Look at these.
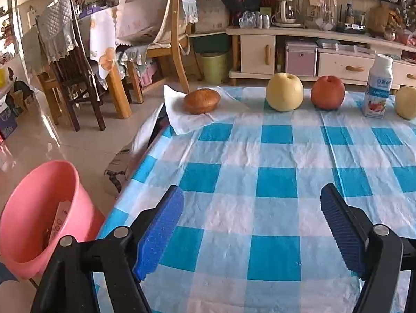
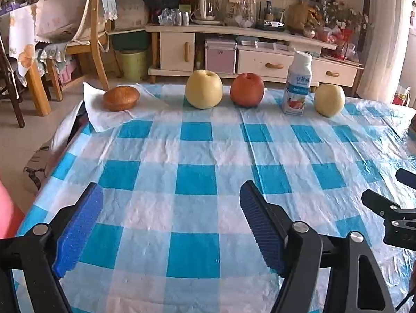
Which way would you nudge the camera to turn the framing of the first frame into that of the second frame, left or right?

Right.

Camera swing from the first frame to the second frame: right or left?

Right.

